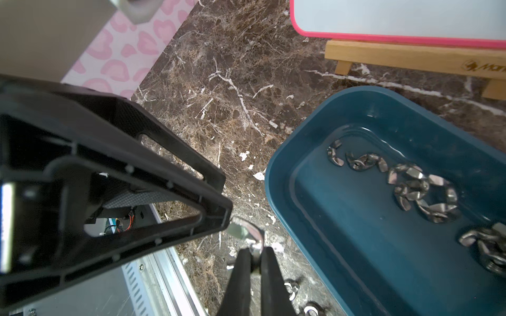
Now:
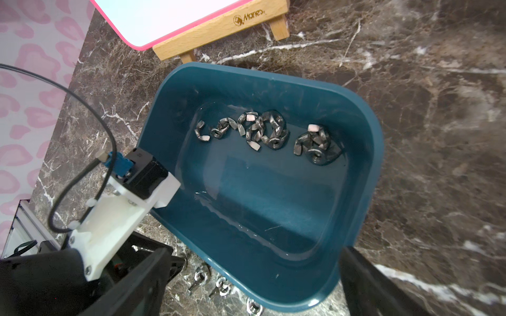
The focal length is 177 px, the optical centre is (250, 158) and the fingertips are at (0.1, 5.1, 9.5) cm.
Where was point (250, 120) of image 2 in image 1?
[412, 176]
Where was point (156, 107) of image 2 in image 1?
[317, 117]
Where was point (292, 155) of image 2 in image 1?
[454, 240]
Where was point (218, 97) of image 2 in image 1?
[374, 127]
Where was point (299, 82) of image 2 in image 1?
out of view
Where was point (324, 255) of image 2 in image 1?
out of view
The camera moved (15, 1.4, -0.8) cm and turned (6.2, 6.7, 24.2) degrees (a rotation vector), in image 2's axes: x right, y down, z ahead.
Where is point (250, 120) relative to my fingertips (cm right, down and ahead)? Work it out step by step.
Match in image 1: (412, 176)
Lens distortion: small
Without the rotation = (412, 176) rotated by (-6.2, -6.7, -24.2) degrees = (375, 134)
Shift in x = 375 − 250 = 125 px
Pixels from centre = 375 − 250 = 125 px
Depth = (focal length × move right − pixels from centre × move ahead) ÷ shift = (177 × 15 − 125 × (-0.8)) ÷ 125 = (2655 − (-100)) ÷ 125 = 2755 ÷ 125 = 22.0 cm
Right of the camera ≈ -0.1 cm
Down from the camera ≈ -4.4 cm
Offset = (right, down, depth) − fingertips = (-0.1, -4.4, 22.0) − (0.1, 5.1, 9.5) = (-0.2, -9.5, 12.5) cm
If I closed now, would that point be between the fingertips? no
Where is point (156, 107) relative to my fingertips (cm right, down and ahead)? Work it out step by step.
Match in image 1: (317, 117)
Lens distortion: small
Without the rotation = (317, 117) rotated by (-6.2, -6.7, -24.2) degrees = (276, 119)
Shift in x = 276 − 156 = 120 px
Pixels from centre = 276 − 250 = 26 px
Depth = (focal length × move right − pixels from centre × move ahead) ÷ shift = (177 × 15 − 26 × (-0.8)) ÷ 120 = (2655 − (-20.8)) ÷ 120 = 2675.8 ÷ 120 = 22.3 cm
Right of the camera ≈ -11.9 cm
Down from the camera ≈ -6.0 cm
Offset = (right, down, depth) − fingertips = (-11.9, -6.0, 22.3) − (0.1, 5.1, 9.5) = (-12.0, -11.1, 12.8) cm
If I closed now, would that point be between the fingertips? no
